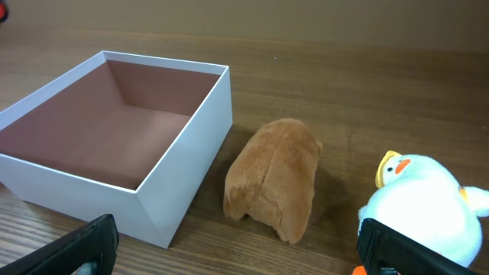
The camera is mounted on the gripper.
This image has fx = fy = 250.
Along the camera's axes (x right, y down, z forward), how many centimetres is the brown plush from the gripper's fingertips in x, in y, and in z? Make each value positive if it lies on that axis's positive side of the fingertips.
2.2, 0.8, 10.1
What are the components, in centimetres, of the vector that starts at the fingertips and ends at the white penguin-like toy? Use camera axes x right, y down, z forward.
13.1, 1.5, 7.5
